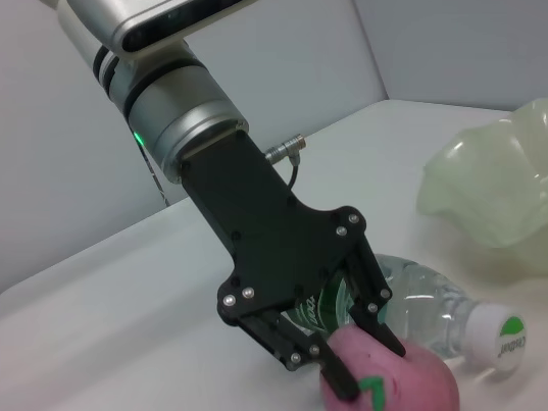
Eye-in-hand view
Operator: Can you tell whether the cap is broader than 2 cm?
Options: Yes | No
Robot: Yes
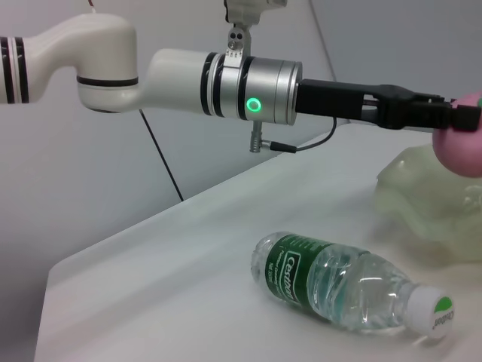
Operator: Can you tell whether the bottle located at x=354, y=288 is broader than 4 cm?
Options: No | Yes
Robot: Yes
